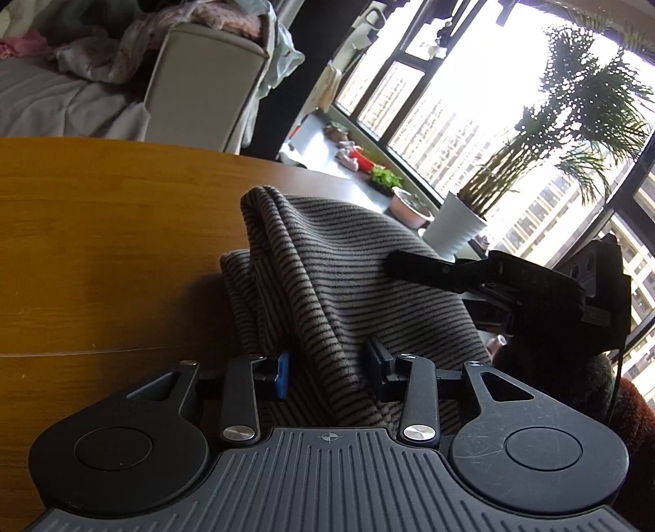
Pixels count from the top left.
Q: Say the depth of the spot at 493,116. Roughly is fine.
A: 194 cm.
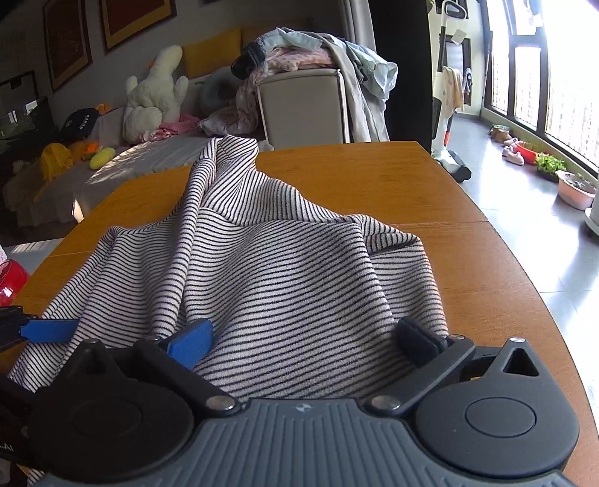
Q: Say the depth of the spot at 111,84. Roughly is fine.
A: 152 cm.
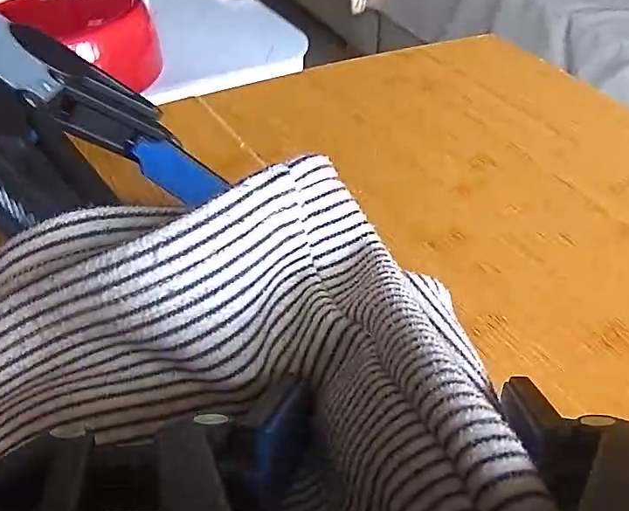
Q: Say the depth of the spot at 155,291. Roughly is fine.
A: 13 cm.
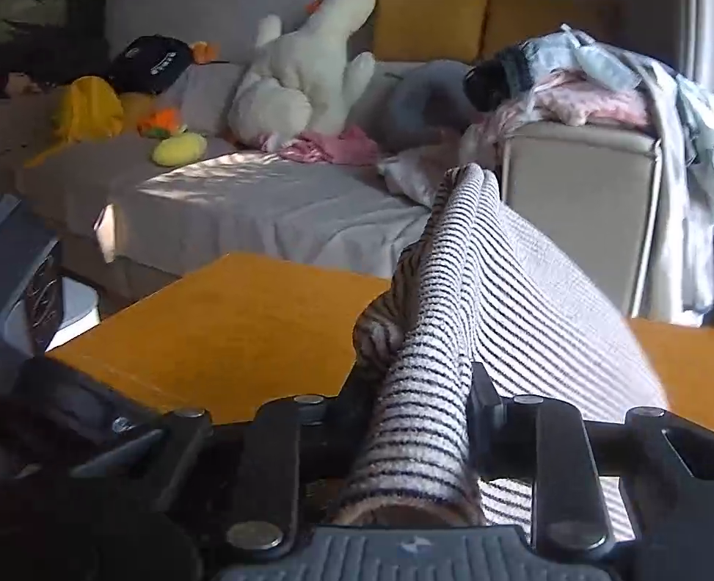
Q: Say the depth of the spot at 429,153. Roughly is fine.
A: 118 cm.
